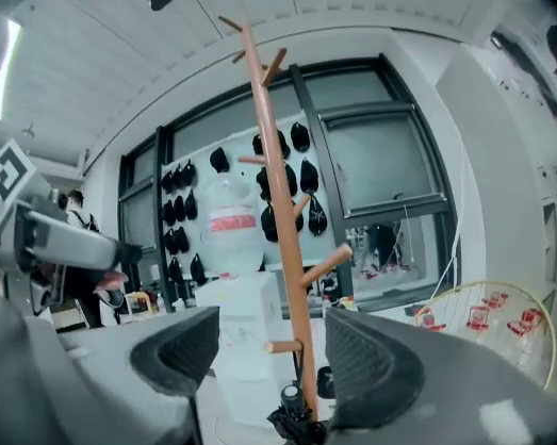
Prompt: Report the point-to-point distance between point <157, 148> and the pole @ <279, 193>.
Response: 204.0 cm

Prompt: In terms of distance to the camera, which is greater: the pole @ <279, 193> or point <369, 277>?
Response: Point <369, 277>

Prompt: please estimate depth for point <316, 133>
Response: 109.9 cm

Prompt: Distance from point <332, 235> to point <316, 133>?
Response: 75.9 cm

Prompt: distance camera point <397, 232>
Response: 102.6 cm

